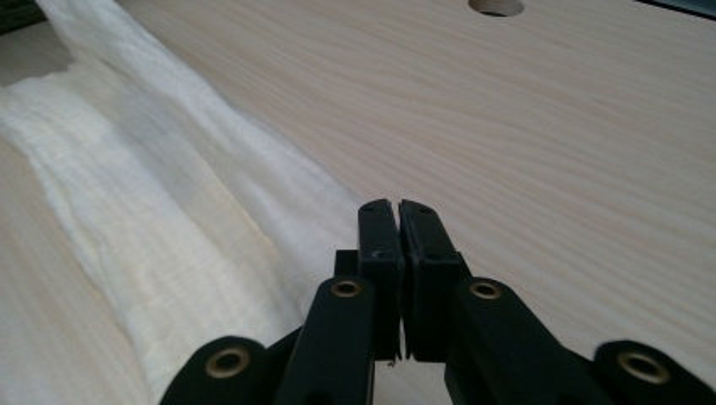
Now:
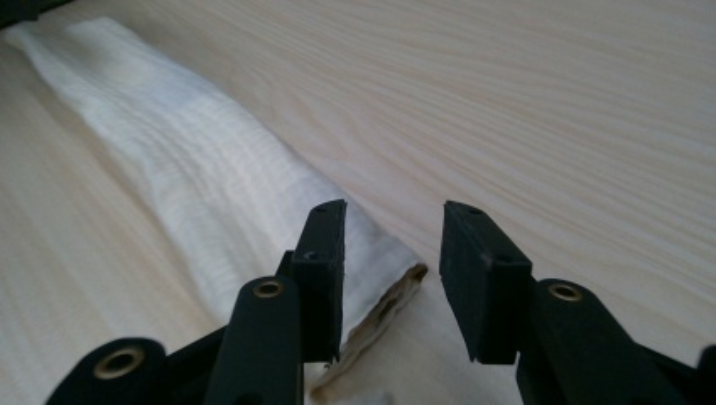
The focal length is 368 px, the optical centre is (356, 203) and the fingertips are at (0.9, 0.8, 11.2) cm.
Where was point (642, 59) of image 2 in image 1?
[604, 113]
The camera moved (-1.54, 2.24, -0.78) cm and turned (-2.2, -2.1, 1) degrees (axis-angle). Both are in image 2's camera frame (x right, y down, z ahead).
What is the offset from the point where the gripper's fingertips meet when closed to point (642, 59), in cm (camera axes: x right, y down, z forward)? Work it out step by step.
In image 1: (604, 113)
Lens distortion: small
Corrected for the turn = (604, 113) rotated by (2.2, 2.1, -1) degrees = (625, 91)
Shift in y = 91 − 59 = 32 px
Pixels from centre = 91 − 203 = -112 px
Depth = (focal length × move down − pixels from centre × move ahead) / shift = (368 × 2.24 − (-112) × (-0.78)) / 32 = (824.32 − 87.36) / 32 = 736.96 / 32 = 23.0 cm
Right of the camera ≈ 18.1 cm
Down from the camera ≈ -9.1 cm
Offset = (right, down, depth) − fingertips = (18.1, -9.1, 23.0) − (0.9, 0.8, 11.2) = (17.2, -9.9, 11.8) cm
Would closing now pinch that exact spot? no
